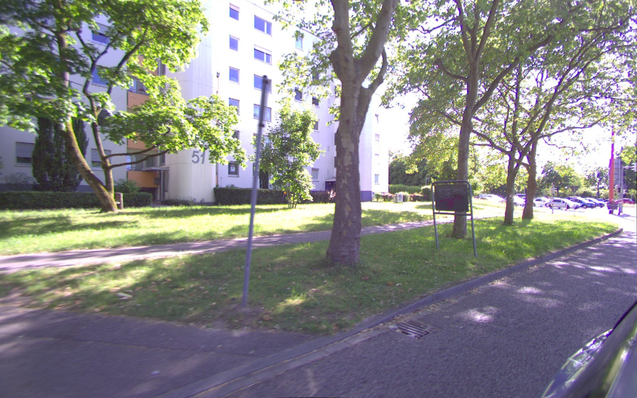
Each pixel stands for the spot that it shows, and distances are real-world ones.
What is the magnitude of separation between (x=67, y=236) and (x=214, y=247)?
3818 millimetres

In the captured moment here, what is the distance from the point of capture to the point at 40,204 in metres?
16.5

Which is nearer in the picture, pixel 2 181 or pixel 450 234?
pixel 450 234

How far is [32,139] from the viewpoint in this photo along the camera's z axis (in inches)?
784

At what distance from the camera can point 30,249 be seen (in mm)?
7048

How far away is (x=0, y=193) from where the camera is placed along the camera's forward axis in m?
15.6

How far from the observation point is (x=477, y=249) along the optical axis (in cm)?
725

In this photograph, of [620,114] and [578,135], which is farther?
[578,135]

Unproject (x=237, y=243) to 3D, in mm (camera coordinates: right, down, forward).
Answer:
(-2062, 1238, 8781)

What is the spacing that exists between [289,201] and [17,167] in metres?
16.1

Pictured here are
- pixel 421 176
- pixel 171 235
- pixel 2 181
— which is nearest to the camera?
pixel 171 235

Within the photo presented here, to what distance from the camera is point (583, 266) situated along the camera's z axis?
740 cm

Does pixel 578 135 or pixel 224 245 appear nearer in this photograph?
pixel 224 245

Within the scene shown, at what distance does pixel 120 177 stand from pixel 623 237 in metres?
25.2

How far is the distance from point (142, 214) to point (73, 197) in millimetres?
7007

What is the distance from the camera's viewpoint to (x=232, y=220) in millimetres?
13093

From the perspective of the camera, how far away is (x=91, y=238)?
26.6 ft

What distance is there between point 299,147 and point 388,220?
24.9 ft

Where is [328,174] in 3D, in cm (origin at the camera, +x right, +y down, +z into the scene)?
(169, -239, 3912)

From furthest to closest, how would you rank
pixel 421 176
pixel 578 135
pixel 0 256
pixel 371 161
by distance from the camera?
1. pixel 421 176
2. pixel 371 161
3. pixel 578 135
4. pixel 0 256

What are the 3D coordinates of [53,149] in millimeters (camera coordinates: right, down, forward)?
(-13639, -2296, 17253)

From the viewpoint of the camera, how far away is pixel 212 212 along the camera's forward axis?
1563cm

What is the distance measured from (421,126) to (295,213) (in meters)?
8.57
